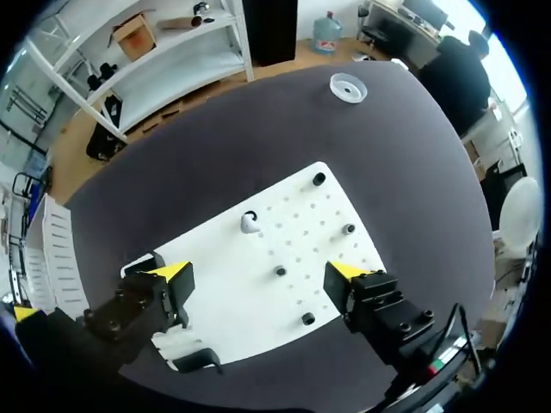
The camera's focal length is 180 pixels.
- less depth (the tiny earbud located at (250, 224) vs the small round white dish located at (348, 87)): The tiny earbud
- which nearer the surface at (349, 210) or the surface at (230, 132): The surface at (349, 210)
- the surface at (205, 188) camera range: 202 mm
